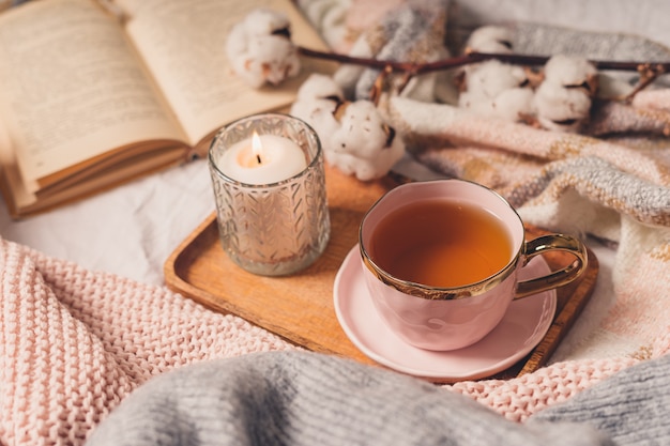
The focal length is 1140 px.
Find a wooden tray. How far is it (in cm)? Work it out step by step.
Position in the image: (315, 283)
Edges: (164, 271), (588, 300)
Span in the image = √((588 - 164)² + (300 - 271)²) = 425 px
Actual span ≈ 27.6 cm
Distance = focal length · actual span / span in the image = 1140 · 27.6 / 425 = 74.0 cm
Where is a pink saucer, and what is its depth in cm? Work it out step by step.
Position in the image: (450, 362)
Edges: (338, 319), (542, 336)
Span in the image = √((542 - 338)² + (336 - 319)²) = 205 px
Actual span ≈ 12.3 cm
Distance = focal length · actual span / span in the image = 1140 · 12.3 / 205 = 68.4 cm
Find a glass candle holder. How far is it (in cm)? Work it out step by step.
Position in the image: (271, 193)
Edges: (260, 116), (282, 274)
Span in the image = √((282 - 260)² + (274 - 116)²) = 160 px
Actual span ≈ 10.3 cm
Distance = focal length · actual span / span in the image = 1140 · 10.3 / 160 = 73.4 cm
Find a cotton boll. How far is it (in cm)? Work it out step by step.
Position in the image: (262, 48)
Edges: (250, 12), (274, 83)
Span in the image = √((274 - 250)² + (83 - 12)²) = 75 px
Actual span ≈ 5.8 cm
Distance = focal length · actual span / span in the image = 1140 · 5.8 / 75 = 88.2 cm
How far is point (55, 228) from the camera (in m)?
0.831
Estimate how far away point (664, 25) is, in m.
0.894
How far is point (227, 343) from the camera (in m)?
0.685
